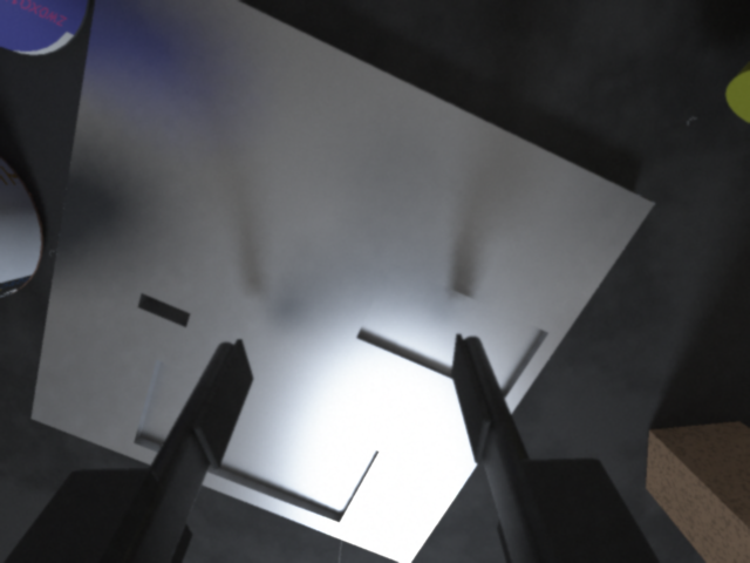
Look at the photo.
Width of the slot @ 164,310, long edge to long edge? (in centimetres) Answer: About 0.7 cm.
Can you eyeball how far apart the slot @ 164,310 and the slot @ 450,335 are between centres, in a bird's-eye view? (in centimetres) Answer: About 12.0 cm.
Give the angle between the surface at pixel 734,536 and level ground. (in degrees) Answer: About 90 deg.
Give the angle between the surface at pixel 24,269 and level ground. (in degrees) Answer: About 89 deg.
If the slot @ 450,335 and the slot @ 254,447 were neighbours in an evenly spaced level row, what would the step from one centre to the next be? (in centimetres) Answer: About 10.7 cm.
